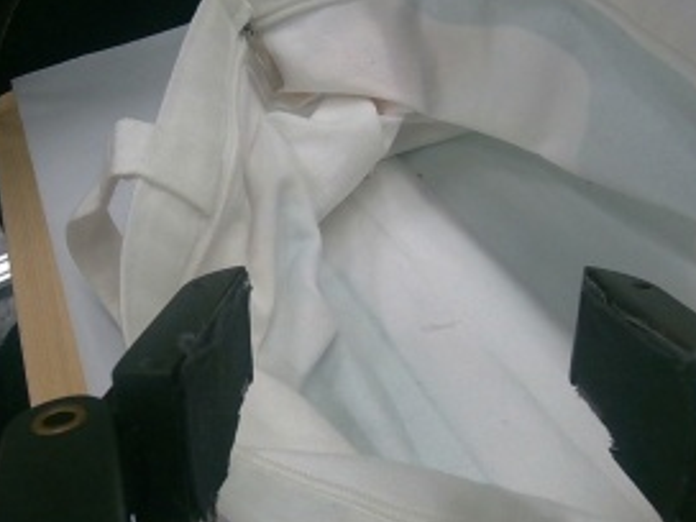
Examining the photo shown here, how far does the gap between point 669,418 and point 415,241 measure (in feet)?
0.658

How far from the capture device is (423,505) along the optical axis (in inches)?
5.25

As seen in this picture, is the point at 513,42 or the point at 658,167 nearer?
the point at 658,167

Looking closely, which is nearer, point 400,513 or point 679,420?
point 679,420

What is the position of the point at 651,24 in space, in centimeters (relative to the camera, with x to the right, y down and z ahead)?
(9.2, -7.2, 16.7)

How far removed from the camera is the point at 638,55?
7.27 inches

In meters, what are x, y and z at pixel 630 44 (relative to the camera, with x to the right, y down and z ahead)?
(0.095, -0.073, 0.185)

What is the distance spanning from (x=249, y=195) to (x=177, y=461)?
0.552 feet

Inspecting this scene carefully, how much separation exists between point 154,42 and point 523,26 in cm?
31.2

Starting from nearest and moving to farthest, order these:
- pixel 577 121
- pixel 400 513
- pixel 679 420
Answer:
pixel 679 420 → pixel 400 513 → pixel 577 121

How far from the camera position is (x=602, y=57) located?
0.212m

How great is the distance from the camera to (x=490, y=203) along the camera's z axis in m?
0.281

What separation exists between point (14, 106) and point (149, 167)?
291 mm

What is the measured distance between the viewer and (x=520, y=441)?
0.658ft

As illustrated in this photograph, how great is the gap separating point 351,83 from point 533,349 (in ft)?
0.486

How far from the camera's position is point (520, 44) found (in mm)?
234

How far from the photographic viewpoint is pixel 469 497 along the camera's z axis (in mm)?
134

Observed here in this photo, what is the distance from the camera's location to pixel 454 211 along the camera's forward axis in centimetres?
28.0

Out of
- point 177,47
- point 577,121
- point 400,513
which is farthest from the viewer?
point 177,47

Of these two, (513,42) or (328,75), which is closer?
(513,42)

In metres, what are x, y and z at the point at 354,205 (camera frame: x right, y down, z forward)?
(0.004, -0.028, 0.288)

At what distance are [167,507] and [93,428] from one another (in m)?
0.016

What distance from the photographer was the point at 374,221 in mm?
280
